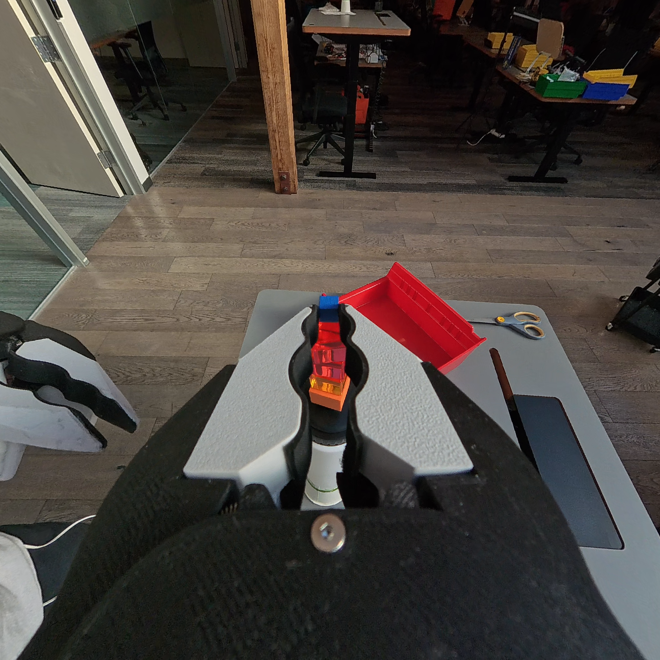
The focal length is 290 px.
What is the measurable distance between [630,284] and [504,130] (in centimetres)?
227.0

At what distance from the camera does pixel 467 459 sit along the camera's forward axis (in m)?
0.065

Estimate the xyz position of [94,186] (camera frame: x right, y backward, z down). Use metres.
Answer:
(-1.999, -2.479, -1.216)

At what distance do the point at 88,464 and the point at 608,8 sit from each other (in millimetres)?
7471

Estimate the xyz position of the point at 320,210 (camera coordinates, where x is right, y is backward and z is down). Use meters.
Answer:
(-0.078, -2.439, -1.004)

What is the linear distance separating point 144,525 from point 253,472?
2.1 cm

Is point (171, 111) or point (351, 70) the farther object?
point (171, 111)

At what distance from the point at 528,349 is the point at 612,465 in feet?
0.847

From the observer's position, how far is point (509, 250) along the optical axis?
2.142 m

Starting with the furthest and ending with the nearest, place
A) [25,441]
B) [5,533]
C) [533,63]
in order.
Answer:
1. [533,63]
2. [5,533]
3. [25,441]

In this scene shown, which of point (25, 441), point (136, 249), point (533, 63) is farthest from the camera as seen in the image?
point (533, 63)

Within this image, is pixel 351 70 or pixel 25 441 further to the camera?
pixel 351 70

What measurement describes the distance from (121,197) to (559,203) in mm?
3873

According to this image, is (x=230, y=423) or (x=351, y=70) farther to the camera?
(x=351, y=70)

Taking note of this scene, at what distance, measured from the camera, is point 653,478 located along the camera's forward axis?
1188 millimetres

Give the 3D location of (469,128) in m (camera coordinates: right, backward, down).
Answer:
(1.794, -3.693, -2.577)

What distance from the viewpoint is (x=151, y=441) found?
0.071 metres

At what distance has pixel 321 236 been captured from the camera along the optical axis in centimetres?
221.2

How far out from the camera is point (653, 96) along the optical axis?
4.727 meters

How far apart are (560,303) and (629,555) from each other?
1773 mm

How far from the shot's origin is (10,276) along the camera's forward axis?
189.8 centimetres

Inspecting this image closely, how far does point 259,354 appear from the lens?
100 mm

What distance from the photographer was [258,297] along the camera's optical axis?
2.513 feet
